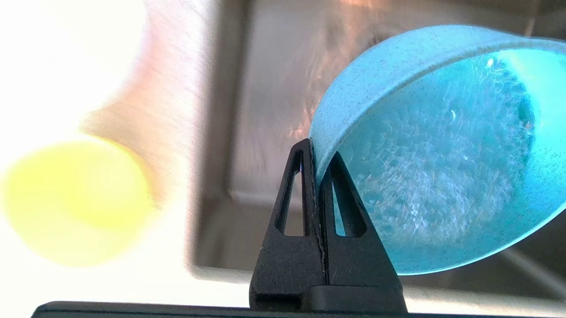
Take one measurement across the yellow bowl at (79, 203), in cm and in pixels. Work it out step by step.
True size ≈ 12.6 cm
Endpoints: (54, 143), (104, 262)
Size in pixels = √((104 - 54)² + (262 - 143)²) = 129 px
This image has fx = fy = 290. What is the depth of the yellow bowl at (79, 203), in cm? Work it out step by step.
Distance = focal length · true size / size in pixels = 290 · 12.6 / 129 = 28.3 cm
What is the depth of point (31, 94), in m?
0.245
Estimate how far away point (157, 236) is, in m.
0.294
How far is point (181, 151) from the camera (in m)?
0.275
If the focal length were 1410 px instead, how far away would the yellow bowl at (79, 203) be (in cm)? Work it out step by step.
Distance = focal length · true size / size in pixels = 1410 · 12.6 / 129 = 137.7 cm
